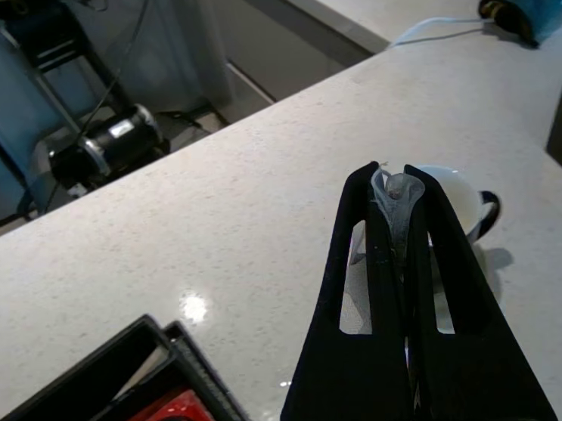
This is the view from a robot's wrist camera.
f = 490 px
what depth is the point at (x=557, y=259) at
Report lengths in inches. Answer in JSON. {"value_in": 17.2}
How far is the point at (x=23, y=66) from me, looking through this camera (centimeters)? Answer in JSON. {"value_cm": 131.0}
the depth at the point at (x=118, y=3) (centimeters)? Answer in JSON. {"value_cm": 141.9}
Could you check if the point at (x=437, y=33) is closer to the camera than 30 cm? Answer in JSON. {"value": false}
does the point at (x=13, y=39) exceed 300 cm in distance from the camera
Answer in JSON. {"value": false}
